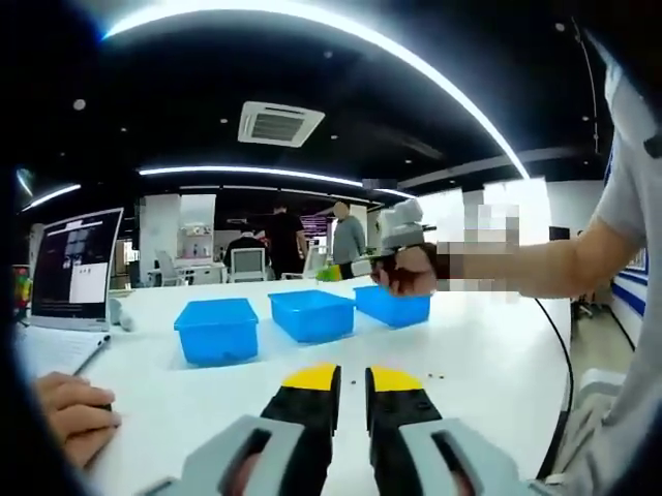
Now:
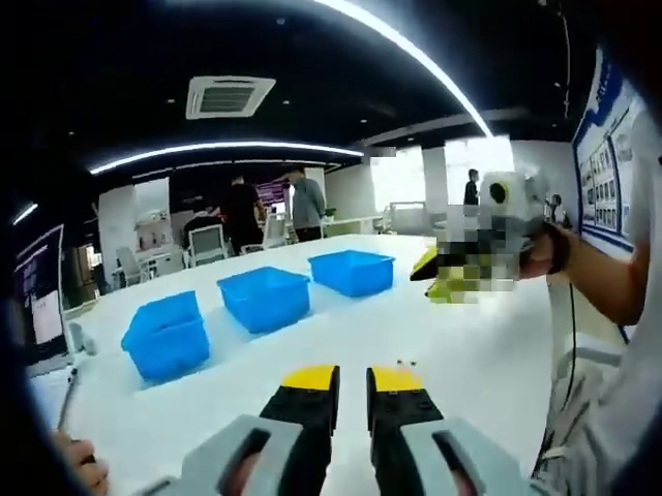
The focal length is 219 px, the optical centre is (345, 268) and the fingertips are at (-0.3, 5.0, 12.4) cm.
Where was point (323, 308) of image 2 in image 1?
[365, 331]
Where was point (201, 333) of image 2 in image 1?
[252, 333]
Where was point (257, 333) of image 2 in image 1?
[303, 342]
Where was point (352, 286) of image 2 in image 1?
[391, 317]
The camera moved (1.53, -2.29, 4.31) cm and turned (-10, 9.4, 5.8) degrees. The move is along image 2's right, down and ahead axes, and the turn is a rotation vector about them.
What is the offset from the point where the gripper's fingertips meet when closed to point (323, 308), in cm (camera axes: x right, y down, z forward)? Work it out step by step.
Match in image 1: (365, 331)
Lens distortion: small
Corrected for the turn = (365, 331) rotated by (10, -9.4, -5.8) degrees = (333, 291)
Disparity in y = 291 - 308 = -17 px
Pixels from centre = 291 - 268 = 23 px
Depth = (focal length * move down - pixels from centre * move ahead) / disparity = (219 * (-2.29) - 23 * 4.31) / (-17) = (-501.51 - 99.13) / (-17) = -600.64 / (-17) = 35.3 cm
Right of the camera = (x - centre x) * depth / focal length = (323 - 345) * 35.3 / 219 = -3.5 cm
Down from the camera = (y - centre y) * depth / focal length = (308 - 268) * 35.3 / 219 = 6.4 cm
Offset = (right, down, depth) - fingertips = (-3.5, 6.4, 35.3) - (-0.3, 5.0, 12.4) = (-3.2, 1.4, 22.9) cm
Between the fingers? no
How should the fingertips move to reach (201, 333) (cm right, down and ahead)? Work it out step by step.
Match in image 1: (252, 333)
Lens distortion: too large to triangulate
Depth by eye ≈ 21.2 cm
Right of the camera ≈ -17.4 cm
Down from the camera ≈ 7.7 cm
Offset = (right, down, depth) - fingertips = (-17.4, 7.7, 21.2) - (-0.3, 5.0, 12.4) = (-17.1, 2.7, 8.8) cm
Between the fingers? no
